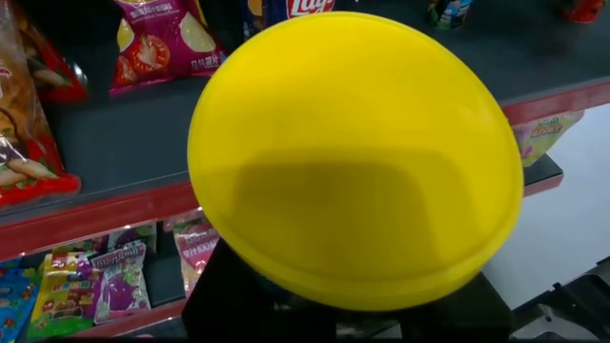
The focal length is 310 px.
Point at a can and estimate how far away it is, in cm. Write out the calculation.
Location: (448, 22)
Endpoints: (429, 14), (466, 14)
Size in the image = 466 − 429 = 37 px
Physical size ≈ 5.9 cm
Distance from the camera = focal length × physical size / size in the image = 310 × 5.9 / 37 = 49.4 cm
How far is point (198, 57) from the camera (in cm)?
40.5
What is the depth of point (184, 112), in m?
0.39
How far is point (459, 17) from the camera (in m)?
0.53
